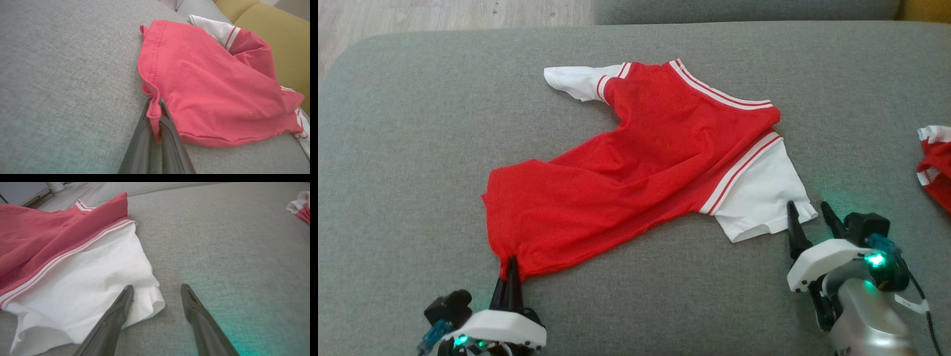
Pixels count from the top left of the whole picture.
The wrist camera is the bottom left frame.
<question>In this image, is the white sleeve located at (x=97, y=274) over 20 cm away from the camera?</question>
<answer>no</answer>
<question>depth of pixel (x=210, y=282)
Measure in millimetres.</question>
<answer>96</answer>
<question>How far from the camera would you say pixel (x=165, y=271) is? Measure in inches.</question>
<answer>4.2</answer>
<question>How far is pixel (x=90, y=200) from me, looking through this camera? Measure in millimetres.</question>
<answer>1569</answer>
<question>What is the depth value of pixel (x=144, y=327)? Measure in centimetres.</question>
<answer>8.5</answer>
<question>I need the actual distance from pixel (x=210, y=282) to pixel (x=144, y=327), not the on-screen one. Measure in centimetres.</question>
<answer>6.3</answer>
